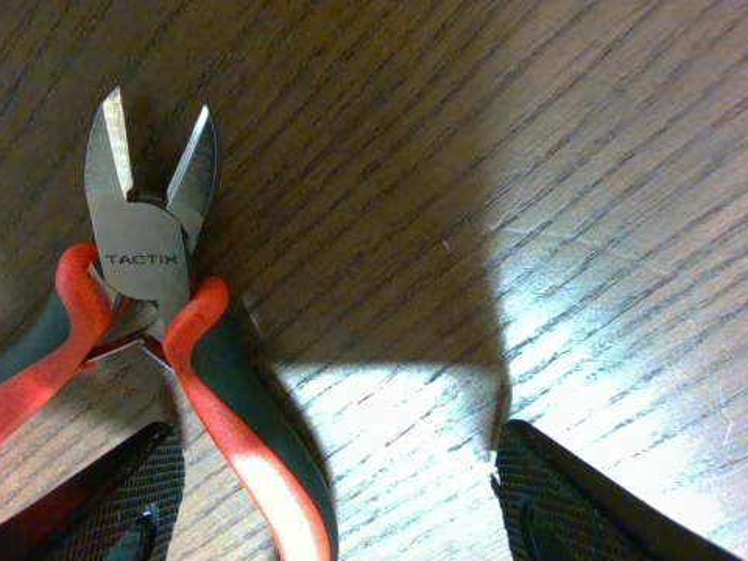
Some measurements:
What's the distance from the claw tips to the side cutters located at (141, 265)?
I estimate 5.0 cm.

